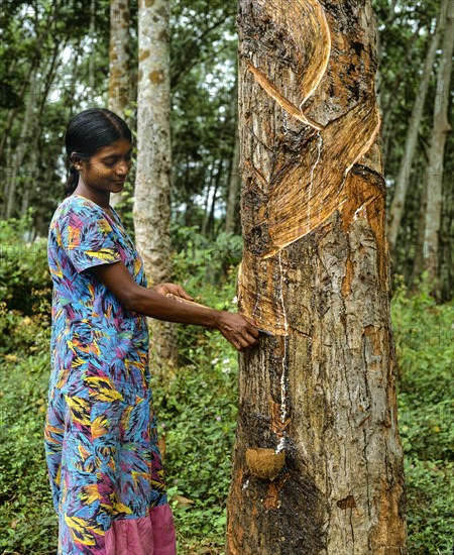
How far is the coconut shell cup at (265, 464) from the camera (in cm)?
214.6
